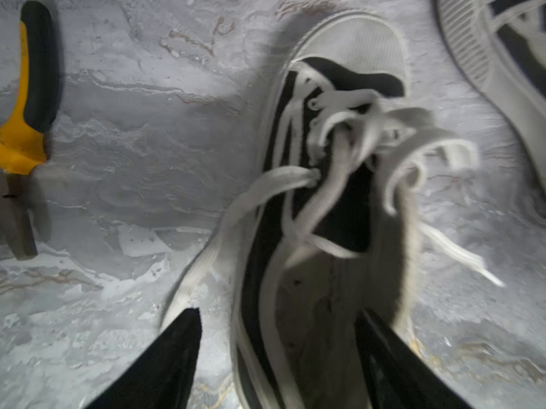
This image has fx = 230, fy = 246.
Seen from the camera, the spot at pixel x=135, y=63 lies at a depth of 163 mm.
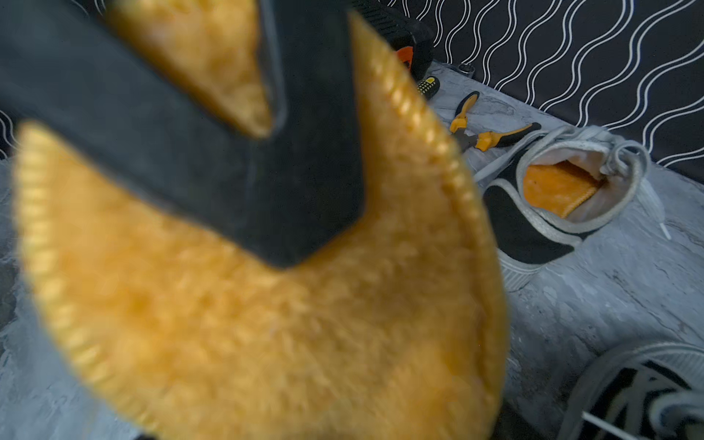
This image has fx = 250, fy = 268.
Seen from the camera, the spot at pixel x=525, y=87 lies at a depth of 425 mm.
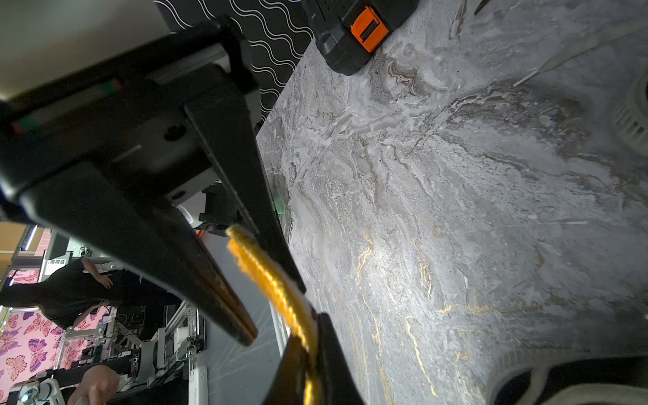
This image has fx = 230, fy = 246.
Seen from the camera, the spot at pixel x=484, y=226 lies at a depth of 220 mm.
